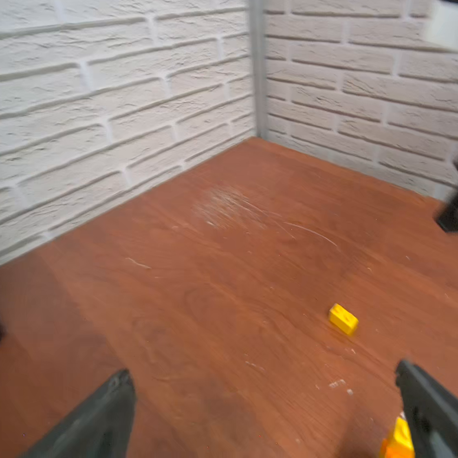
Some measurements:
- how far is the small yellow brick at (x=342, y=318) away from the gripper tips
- 272 millimeters
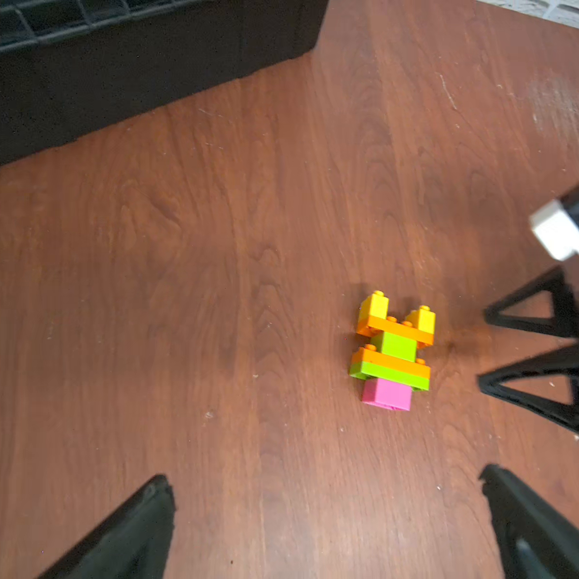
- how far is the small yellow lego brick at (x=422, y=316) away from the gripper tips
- 221 millimeters
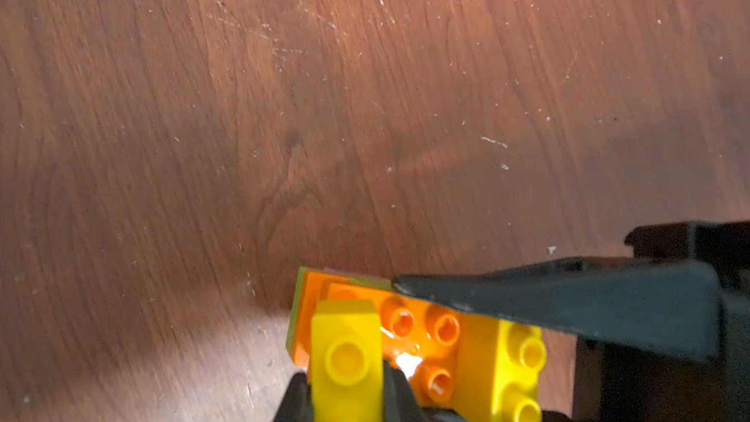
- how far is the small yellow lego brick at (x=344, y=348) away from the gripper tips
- 23 millimeters
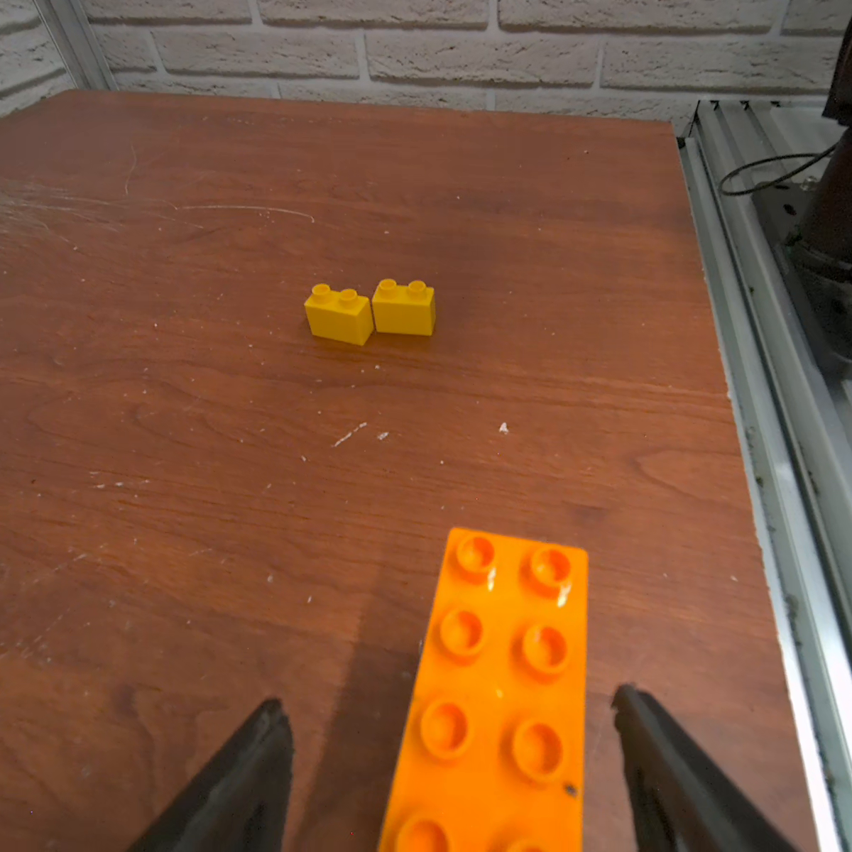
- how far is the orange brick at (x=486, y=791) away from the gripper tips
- 15 millimeters
